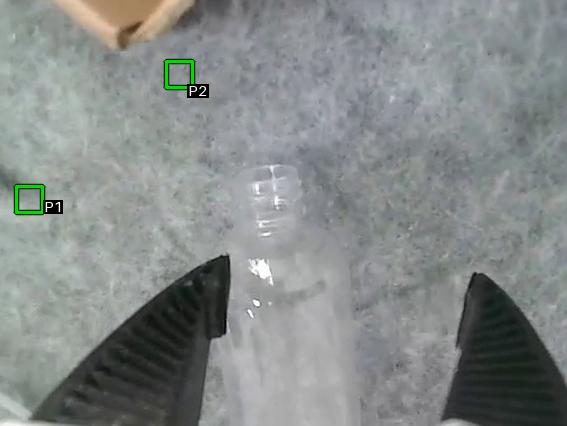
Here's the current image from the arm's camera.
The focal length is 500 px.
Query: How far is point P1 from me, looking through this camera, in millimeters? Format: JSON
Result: {"answer_mm": 158}
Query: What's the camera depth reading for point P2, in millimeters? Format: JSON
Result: {"answer_mm": 150}
